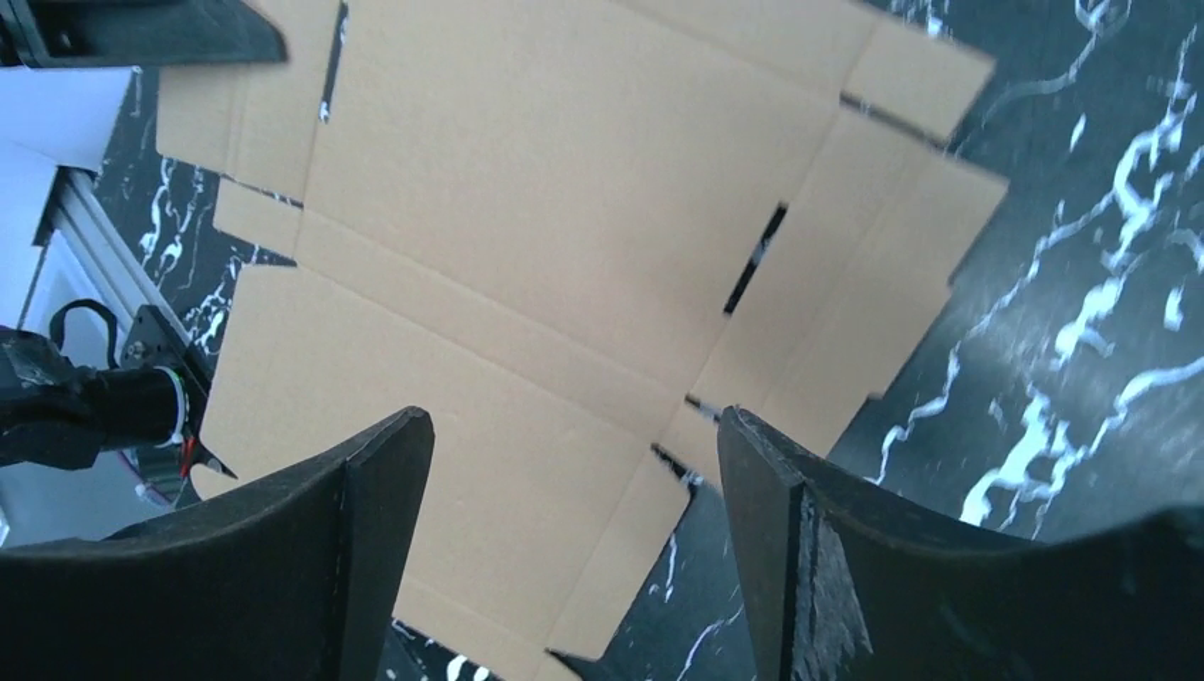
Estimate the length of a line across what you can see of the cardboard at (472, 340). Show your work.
Actual span ≈ 32.8 cm
Opposite edges: (225, 340), (917, 340)
Span in pixels = 917 - 225 = 692 px
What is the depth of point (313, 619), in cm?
8.8
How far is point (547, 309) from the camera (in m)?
0.27
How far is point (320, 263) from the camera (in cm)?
29.4
